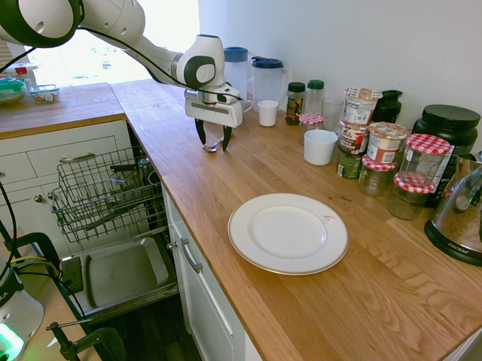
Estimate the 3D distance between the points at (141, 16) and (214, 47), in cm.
24.7
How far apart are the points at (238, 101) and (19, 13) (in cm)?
57.0
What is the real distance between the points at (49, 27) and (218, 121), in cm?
54.1
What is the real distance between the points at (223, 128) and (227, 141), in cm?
4.6
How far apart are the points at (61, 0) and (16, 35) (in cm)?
7.9
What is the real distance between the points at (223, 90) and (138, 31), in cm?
31.6
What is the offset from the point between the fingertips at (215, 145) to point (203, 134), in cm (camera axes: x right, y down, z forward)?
-4.0, -3.7, -1.1
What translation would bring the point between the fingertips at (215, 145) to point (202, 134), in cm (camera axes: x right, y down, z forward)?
-4.5, -3.5, -0.9
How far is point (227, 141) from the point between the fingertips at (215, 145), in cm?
6.4
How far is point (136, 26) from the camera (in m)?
0.565
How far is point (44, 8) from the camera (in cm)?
39.1
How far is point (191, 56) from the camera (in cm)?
73.2
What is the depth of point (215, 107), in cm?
89.1
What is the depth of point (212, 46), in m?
0.773
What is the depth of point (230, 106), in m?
0.847
